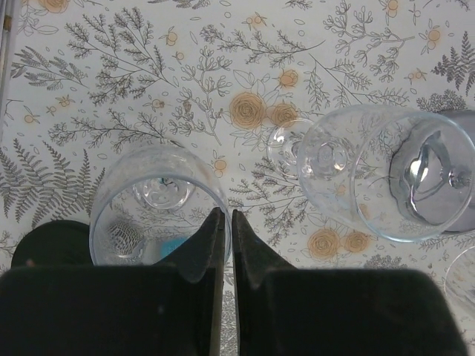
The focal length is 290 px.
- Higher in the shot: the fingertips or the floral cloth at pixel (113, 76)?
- The floral cloth at pixel (113, 76)
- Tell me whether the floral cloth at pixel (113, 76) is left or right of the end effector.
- Left
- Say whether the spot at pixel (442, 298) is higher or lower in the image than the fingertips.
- Lower
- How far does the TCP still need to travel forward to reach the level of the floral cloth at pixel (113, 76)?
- 19.3 centimeters
